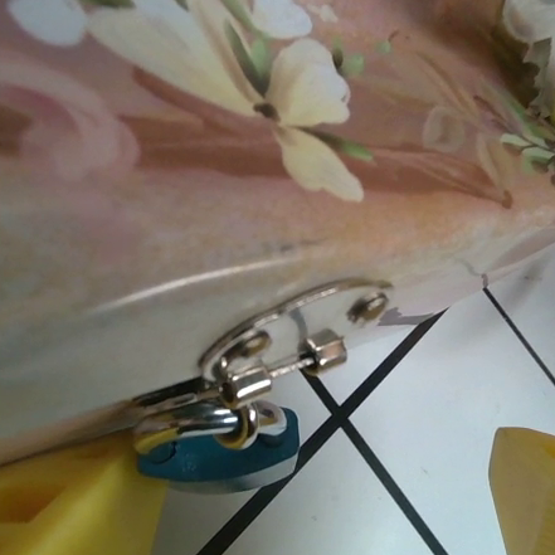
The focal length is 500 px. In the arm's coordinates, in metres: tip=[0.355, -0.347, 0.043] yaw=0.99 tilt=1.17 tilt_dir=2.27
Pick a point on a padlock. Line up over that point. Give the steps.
Padlock: at (195, 465)
Where the gripper would land: (248, 483)
Offset right in the image ≈ -0.026 m
Offset up in the image ≈ -0.006 m (measured in the arm's xy plane; from this camera angle, the point appears above the landing spot)
Image right, in the arm's axes = (cos(yaw), sin(yaw)) = (cos(0.99), sin(0.99)) = (0.549, 0.836)
Image up, in the arm's axes = (-sin(yaw), cos(yaw)) = (-0.836, 0.549)
Move = offset right · image right + offset up · image up = -0.026 · (0.549, 0.836) + (-0.006) · (-0.836, 0.549) = (-0.009, -0.025) m
New position = tip + move = (0.355, -0.347) + (-0.009, -0.025) = (0.346, -0.372) m
Length of the move = √((-0.009)² + (-0.025)²) = 0.027 m
Lined up before the move (within 0.02 m)? 0.027 ≥ 0.02, so no
